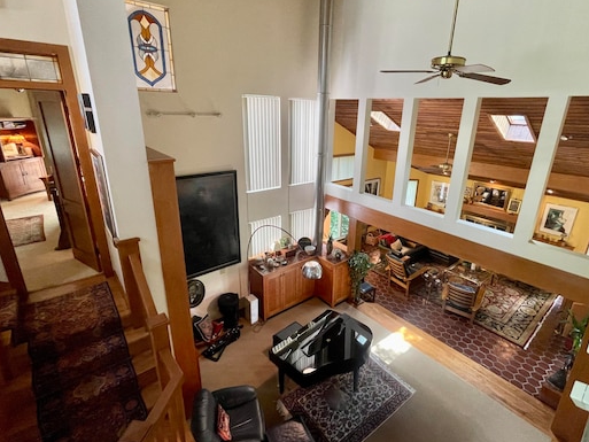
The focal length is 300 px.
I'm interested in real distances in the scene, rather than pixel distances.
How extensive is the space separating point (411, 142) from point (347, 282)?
11.0 ft

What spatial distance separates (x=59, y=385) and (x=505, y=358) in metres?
6.50

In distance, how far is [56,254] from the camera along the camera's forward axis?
4402 mm

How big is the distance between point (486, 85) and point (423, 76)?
3.12 ft

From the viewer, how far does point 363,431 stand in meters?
4.12

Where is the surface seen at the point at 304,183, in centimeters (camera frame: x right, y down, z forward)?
(26, -85, 650)

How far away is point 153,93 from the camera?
4.39 metres

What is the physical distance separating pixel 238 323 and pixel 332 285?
2.05 meters

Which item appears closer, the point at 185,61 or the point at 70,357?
the point at 70,357

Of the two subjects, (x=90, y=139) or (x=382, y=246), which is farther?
(x=382, y=246)

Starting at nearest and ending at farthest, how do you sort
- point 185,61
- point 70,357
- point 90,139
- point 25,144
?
point 70,357 → point 90,139 → point 185,61 → point 25,144

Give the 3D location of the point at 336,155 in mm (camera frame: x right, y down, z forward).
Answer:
(1361, -2056, 9063)

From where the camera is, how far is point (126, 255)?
294 cm

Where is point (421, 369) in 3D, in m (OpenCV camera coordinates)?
(2.20, 2.51, 5.04)

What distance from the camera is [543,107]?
4088 mm

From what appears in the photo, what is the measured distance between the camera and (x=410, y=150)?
4.79m

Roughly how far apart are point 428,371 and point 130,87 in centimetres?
575

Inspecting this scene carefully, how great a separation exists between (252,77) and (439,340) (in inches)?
238

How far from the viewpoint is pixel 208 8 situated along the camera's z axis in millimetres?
4476

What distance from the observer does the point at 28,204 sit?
20.9 ft

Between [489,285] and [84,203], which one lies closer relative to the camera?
[84,203]

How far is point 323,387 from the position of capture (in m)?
4.74

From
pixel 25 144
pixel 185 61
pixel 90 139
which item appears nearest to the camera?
pixel 90 139
